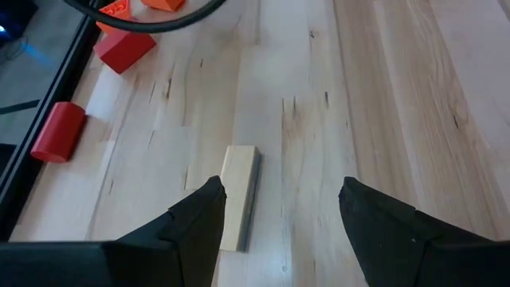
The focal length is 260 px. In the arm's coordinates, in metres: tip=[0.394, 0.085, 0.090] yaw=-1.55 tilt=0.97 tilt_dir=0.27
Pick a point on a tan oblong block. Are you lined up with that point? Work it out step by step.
Tan oblong block: pixel (240, 198)
Going straight down, the gripper lands at: (312, 235)
Gap right in the image ≈ -0.044 m
Gap up in the image ≈ 0.024 m
Image right, in the arm's axes = (cos(yaw), sin(yaw)) = (cos(-1.55), sin(-1.55)) = (0.021, -1.000)
Image up, in the arm's axes = (-sin(yaw), cos(yaw)) = (1.000, 0.021)
Move = gap right × image right + gap up × image up = -0.044 × (0.021, -1.000) + 0.024 × (1.000, 0.021) = (0.023, 0.045) m
Target = tip + move = (0.394, 0.085) + (0.023, 0.045) = (0.417, 0.130) m
Distance to move = √(0.023² + 0.045²) = 0.051 m
Lined up (within 0.02 m)? 0.051 ≥ 0.02, so no
